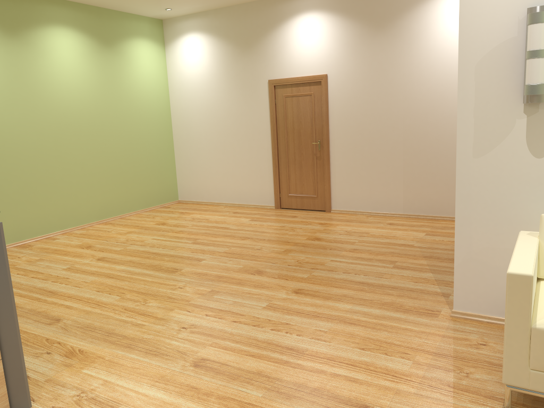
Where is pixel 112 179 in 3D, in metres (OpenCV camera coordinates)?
(-2.60, -0.40, 7.71)

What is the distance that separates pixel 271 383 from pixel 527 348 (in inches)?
54.5

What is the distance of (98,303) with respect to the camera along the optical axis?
4162 mm

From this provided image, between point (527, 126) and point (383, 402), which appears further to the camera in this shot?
point (527, 126)

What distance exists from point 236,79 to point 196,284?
4.44m

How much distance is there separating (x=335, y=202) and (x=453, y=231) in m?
1.98

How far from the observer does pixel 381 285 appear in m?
4.24

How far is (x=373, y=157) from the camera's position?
22.8 ft

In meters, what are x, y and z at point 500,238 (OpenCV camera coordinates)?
(1.58, 0.24, 3.27)

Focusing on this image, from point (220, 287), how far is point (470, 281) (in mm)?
2177

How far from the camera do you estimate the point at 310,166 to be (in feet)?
24.6

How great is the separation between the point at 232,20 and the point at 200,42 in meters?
0.75

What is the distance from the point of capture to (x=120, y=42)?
7.71 metres

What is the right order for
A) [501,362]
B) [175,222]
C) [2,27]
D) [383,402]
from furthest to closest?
[175,222] → [2,27] → [501,362] → [383,402]

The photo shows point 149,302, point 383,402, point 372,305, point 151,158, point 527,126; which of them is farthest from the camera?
point 151,158

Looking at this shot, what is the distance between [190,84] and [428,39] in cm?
414

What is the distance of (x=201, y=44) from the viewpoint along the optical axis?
321 inches

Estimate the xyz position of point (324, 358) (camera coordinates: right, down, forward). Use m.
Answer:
(0.34, 0.99, 3.02)

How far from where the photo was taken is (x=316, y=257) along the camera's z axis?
16.9 feet

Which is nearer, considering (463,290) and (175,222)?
(463,290)

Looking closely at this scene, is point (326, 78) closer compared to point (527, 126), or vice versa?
point (527, 126)

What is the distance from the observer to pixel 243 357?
309cm

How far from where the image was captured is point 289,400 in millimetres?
2602
